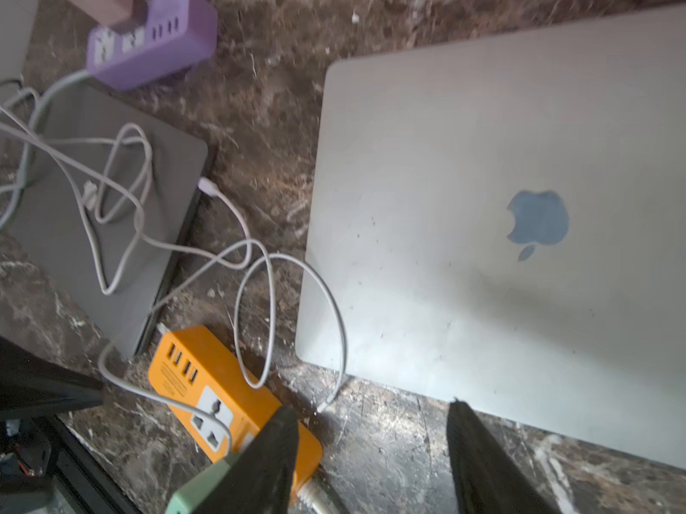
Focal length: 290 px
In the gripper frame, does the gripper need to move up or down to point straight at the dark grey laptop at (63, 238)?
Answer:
down
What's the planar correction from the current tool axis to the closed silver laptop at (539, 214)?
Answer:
right: 93 millimetres, up: 35 millimetres
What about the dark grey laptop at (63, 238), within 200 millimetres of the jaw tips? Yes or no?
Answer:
no
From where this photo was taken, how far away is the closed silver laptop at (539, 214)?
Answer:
around 161 millimetres
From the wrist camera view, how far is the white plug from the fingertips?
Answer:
around 250 millimetres
